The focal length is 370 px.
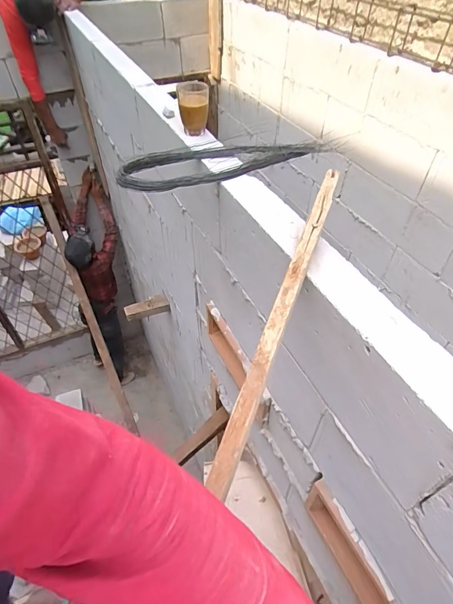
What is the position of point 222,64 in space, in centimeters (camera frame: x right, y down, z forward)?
(-2.4, -152.4, 240.6)

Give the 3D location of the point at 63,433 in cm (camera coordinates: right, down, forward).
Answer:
(-8.7, 7.0, 20.1)

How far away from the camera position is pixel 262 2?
197.3 cm

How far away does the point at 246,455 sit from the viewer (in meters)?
1.196

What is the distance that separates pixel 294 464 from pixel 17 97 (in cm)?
236.6

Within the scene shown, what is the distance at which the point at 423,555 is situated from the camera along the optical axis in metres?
0.596

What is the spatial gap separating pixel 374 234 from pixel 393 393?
133.6 cm

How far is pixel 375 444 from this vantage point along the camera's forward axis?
525mm

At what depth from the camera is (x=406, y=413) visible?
1.435 ft

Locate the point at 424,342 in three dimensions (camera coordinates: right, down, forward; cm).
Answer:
(24.2, 5.0, 45.8)

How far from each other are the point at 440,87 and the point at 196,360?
4.646ft

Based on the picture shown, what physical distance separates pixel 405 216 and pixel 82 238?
1967 millimetres

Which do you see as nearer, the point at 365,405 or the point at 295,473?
the point at 365,405

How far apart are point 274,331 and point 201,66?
2.536 metres

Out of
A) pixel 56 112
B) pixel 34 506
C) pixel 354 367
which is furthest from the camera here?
pixel 56 112

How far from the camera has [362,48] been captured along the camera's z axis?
1395 millimetres

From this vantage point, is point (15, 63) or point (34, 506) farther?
point (15, 63)

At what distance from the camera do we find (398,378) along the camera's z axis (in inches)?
17.20

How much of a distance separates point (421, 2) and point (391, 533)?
1.596 m

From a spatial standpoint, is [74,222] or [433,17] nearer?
[433,17]

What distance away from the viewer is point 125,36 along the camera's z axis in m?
2.056

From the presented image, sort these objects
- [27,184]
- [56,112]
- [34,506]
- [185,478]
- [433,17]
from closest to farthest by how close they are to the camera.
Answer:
[34,506]
[185,478]
[433,17]
[56,112]
[27,184]

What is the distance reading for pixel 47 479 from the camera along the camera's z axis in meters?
0.188
